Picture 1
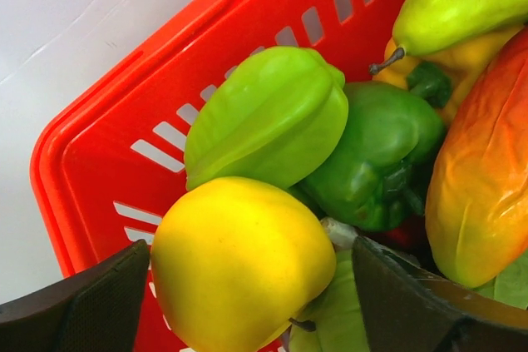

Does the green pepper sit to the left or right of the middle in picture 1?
right
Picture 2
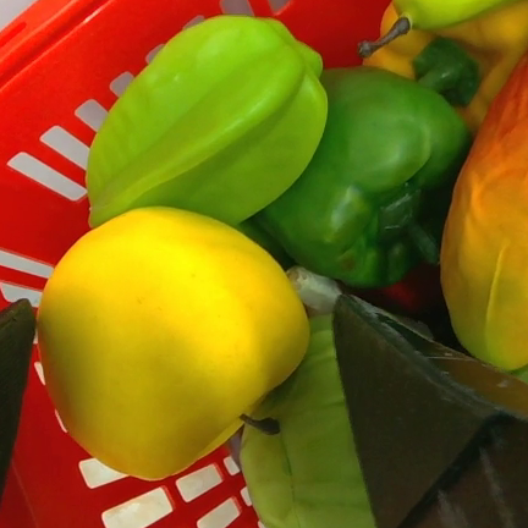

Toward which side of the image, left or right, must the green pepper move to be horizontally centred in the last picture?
left
